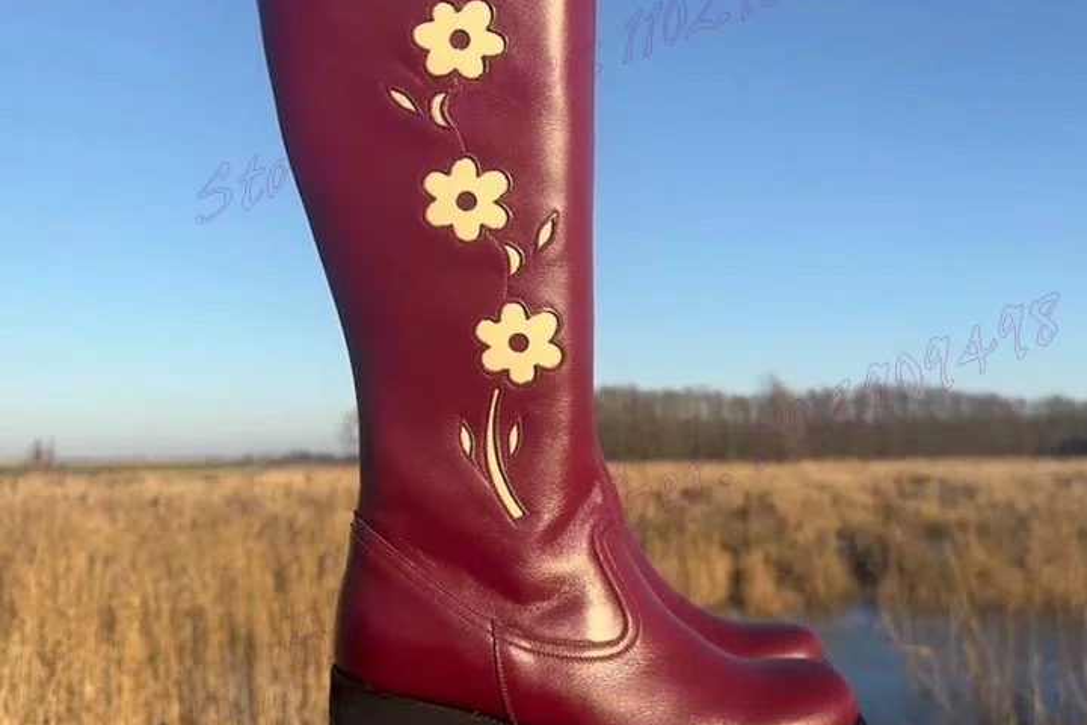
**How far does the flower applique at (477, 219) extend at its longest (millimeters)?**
255

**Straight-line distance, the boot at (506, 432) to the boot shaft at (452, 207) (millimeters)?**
115

